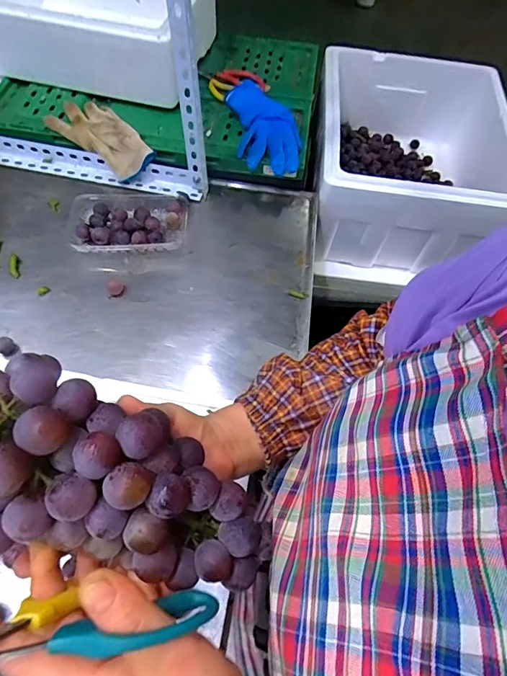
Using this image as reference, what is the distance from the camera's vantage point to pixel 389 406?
245 millimetres

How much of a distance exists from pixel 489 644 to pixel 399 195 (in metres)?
0.652

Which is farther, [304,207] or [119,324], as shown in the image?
[304,207]

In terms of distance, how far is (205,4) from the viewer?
2.579 feet

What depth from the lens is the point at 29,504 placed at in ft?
0.745

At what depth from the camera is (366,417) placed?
25.6 centimetres

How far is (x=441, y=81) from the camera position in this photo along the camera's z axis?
848 millimetres

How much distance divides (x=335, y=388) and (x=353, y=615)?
0.195 metres

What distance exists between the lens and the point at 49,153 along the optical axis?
0.731 metres

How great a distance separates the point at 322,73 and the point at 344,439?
85.4cm

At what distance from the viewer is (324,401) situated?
0.376 meters

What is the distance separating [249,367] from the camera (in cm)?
58.1

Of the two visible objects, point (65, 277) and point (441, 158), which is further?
point (441, 158)

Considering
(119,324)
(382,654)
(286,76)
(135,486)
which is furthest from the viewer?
(286,76)

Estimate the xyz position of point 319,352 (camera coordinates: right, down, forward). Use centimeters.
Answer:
(6.5, 1.4, 41.3)

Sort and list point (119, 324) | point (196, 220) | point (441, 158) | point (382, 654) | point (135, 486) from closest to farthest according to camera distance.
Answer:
point (382, 654)
point (135, 486)
point (119, 324)
point (196, 220)
point (441, 158)

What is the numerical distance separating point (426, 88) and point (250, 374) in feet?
2.386

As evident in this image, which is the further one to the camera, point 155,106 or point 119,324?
point 155,106

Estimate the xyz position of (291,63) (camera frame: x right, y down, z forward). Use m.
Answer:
(0.074, -0.534, 0.821)

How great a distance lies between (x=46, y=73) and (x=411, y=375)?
0.869 meters

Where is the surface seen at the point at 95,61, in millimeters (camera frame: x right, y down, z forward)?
(-267, -466, 711)

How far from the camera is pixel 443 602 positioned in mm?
184

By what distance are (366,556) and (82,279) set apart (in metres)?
0.566
